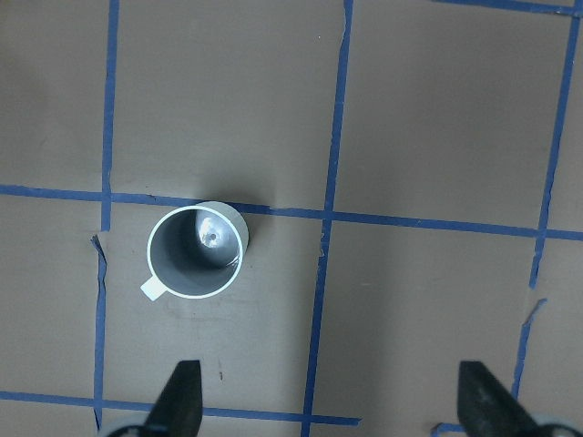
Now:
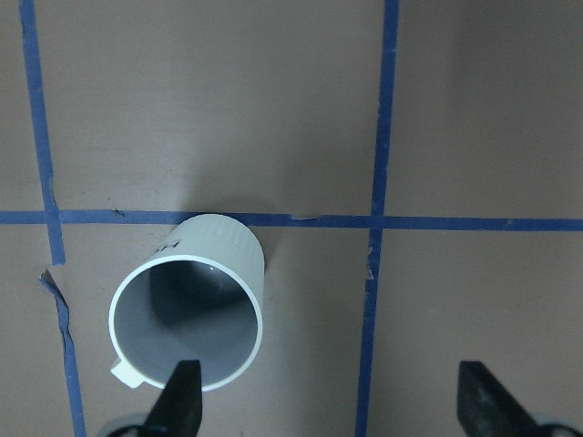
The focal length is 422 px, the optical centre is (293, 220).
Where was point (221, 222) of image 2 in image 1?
[222, 204]
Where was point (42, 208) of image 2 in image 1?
[100, 190]
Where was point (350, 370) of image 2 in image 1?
[306, 327]
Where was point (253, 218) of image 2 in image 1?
[243, 206]
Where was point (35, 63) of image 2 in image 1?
[111, 95]
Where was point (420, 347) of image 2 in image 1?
[357, 311]
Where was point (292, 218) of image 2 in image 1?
[270, 208]
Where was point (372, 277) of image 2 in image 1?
[323, 254]
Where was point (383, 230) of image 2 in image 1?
[332, 221]
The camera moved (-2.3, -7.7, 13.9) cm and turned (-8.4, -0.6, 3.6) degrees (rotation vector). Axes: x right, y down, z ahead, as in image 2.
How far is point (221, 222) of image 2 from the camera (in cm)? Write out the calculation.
Same point in image 1: (222, 204)
Lens distortion: small
Without the rotation = (222, 204) rotated by (8.4, 0.6, -3.6) degrees = (223, 146)
Shift in y = 146 - 222 = -76 px
Pixels from centre = 146 - 220 = -74 px
Depth = (focal length × move down - pixels from centre × move ahead) / shift = (422 × (-7.7) - (-74) × 13.9) / (-76) = (-3249.4 - (-1028.6)) / (-76) = -2220.8 / (-76) = 29.2 cm
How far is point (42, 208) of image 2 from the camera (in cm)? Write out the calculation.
Same point in image 1: (100, 190)
Lens distortion: small
Without the rotation = (100, 190) rotated by (8.4, 0.6, -3.6) degrees = (98, 139)
Shift in y = 139 - 208 = -69 px
Pixels from centre = 139 - 220 = -81 px
Depth = (focal length × move down - pixels from centre × move ahead) / shift = (422 × (-7.7) - (-81) × 13.9) / (-69) = (-3249.4 - (-1125.9)) / (-69) = -2123.5 / (-69) = 30.8 cm
